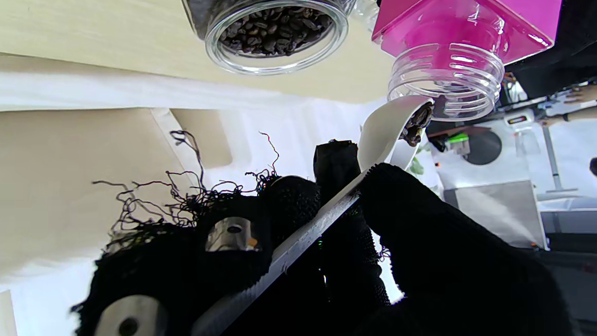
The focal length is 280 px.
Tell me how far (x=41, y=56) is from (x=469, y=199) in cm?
325.8

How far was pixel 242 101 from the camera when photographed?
60.7 cm

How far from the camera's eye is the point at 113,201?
39.1 centimetres

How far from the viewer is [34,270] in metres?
0.317

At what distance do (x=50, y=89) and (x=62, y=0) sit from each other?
0.141 meters

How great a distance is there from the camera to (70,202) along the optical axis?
359mm

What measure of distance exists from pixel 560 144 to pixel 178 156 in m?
2.915

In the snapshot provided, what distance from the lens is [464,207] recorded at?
289.4cm

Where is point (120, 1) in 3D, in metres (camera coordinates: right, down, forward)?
(-0.199, -0.186, 0.310)

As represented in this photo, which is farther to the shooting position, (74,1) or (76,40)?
(76,40)

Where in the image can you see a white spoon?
(385, 134)

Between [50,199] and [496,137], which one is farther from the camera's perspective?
[496,137]

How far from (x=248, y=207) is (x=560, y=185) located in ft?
10.172

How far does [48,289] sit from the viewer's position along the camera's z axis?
1.055ft

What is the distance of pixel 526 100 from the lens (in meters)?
2.065

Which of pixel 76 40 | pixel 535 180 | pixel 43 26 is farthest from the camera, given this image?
pixel 535 180

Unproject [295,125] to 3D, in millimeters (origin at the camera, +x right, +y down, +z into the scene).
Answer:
(-9, -105, 704)

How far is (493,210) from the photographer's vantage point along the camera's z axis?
8.944ft
